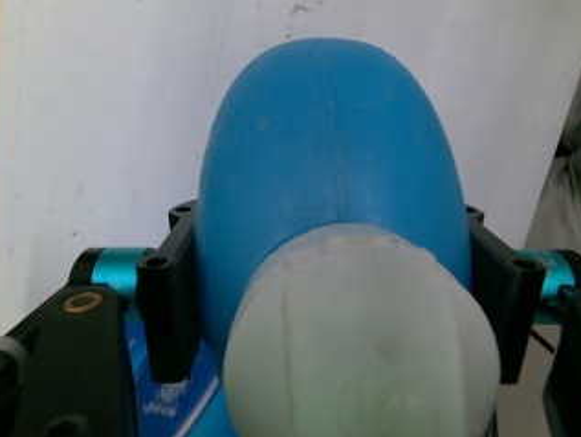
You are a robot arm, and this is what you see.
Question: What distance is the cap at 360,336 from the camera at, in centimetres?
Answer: 5.5cm.

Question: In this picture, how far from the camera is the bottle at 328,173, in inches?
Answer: 3.2in, roughly.

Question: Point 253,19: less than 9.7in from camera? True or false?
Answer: False.

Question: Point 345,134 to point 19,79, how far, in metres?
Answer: Around 0.390m.

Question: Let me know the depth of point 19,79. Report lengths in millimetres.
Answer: Approximately 356mm.

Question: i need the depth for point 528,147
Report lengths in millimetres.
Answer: It's 344mm away.

